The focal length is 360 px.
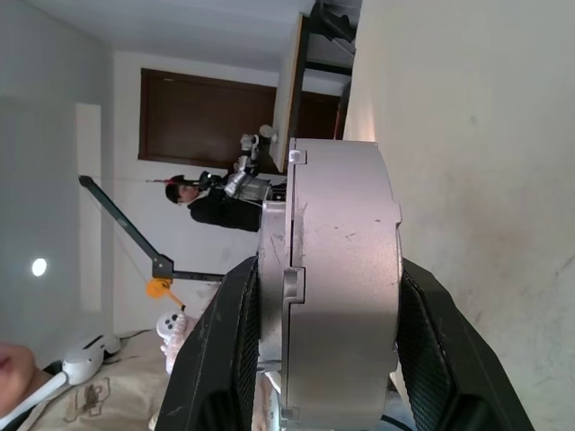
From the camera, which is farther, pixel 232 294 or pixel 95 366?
pixel 95 366

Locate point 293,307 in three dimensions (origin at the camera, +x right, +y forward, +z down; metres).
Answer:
(0.002, 0.077, 0.020)

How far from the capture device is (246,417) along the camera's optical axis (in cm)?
6.8

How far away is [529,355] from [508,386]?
161mm

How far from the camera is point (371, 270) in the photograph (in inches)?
3.05

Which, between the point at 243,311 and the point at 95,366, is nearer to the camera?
the point at 243,311

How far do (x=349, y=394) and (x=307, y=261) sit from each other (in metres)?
0.033

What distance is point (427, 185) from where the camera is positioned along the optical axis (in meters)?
0.302

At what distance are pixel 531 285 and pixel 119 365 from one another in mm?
909

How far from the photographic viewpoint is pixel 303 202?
8.5 cm

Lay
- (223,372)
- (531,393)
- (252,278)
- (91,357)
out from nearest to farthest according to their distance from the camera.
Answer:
(223,372) < (252,278) < (531,393) < (91,357)

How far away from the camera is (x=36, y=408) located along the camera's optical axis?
0.776 m

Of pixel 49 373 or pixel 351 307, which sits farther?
pixel 49 373

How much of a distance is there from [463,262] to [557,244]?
0.240 ft

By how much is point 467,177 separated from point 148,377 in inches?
32.53

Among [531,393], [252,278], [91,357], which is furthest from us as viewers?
[91,357]

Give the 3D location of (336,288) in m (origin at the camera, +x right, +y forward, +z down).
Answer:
(0.011, 0.077, 0.016)

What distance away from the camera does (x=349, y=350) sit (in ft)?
0.258

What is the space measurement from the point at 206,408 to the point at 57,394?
0.968m

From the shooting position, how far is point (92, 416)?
76.7 cm

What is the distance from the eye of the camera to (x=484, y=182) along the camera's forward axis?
0.752ft

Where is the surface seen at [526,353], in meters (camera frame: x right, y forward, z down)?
(0.130, 0.187, 0.073)

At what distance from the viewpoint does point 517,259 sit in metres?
0.199
